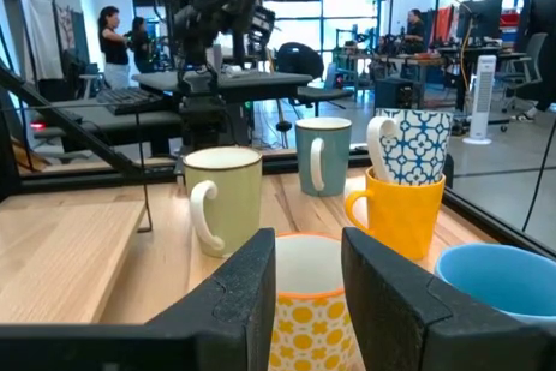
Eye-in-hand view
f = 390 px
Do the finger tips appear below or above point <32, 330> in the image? above
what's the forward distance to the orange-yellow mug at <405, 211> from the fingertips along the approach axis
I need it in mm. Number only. 305
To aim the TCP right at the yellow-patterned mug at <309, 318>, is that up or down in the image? down
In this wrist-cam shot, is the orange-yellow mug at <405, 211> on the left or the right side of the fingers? right
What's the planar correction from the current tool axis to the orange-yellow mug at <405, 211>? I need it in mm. 136 right, 139 down
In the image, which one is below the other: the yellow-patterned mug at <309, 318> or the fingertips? the yellow-patterned mug at <309, 318>
